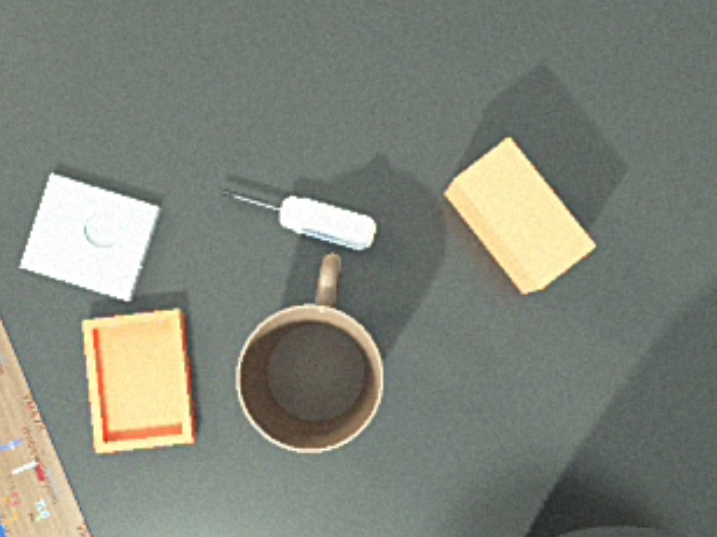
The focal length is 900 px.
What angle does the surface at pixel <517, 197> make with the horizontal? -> 0 deg
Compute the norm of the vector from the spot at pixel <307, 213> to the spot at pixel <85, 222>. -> 13.5 centimetres
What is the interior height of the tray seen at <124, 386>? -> 0.8 centimetres
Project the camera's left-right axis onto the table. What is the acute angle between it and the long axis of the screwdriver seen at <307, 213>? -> 17 deg
